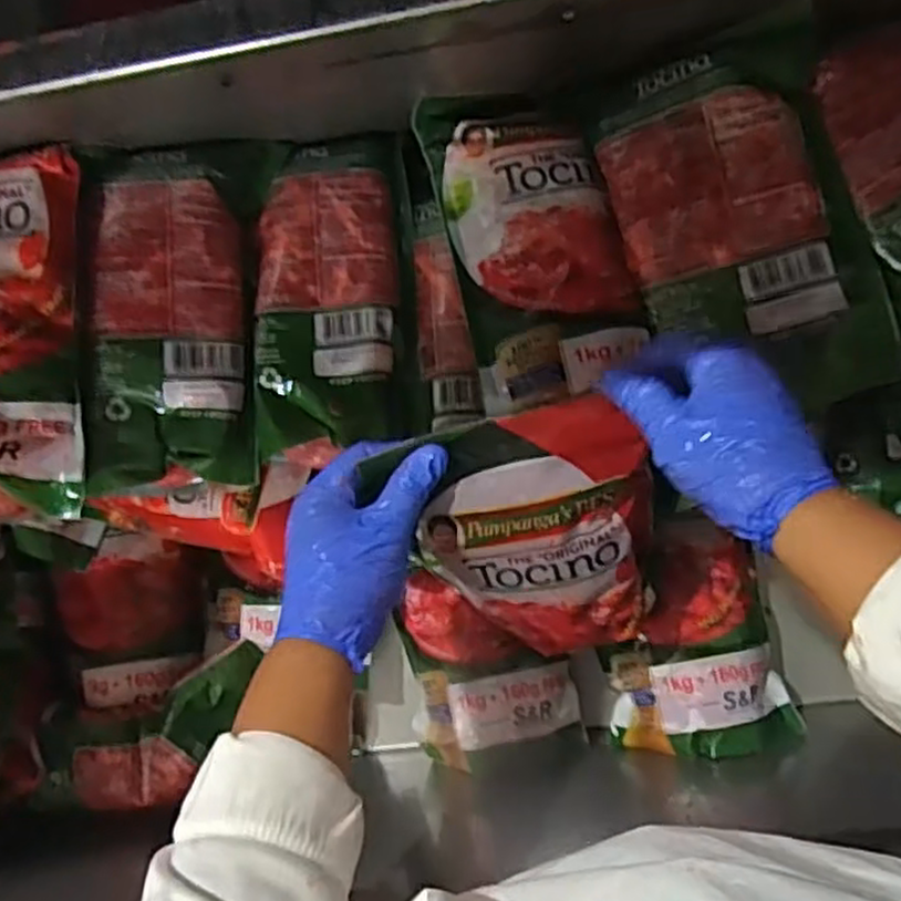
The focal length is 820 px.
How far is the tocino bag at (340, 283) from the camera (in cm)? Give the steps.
Edges: (300, 146), (319, 467)
Actual size ≈ 20.5 cm
Apparent size = √((319 − 300)² + (467 − 146)²) = 322 px
Distance from the camera = focal length × actual size ÷ apparent size = 820 × 20.5 ÷ 322 = 52.2 cm
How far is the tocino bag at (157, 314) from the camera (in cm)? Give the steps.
Edges: (163, 171), (161, 480)
Actual size ≈ 18.9 cm
Apparent size = √((163 − 161)² + (480 − 171)²) = 309 px
Distance from the camera = focal length × actual size ÷ apparent size = 820 × 18.9 ÷ 309 = 50.2 cm
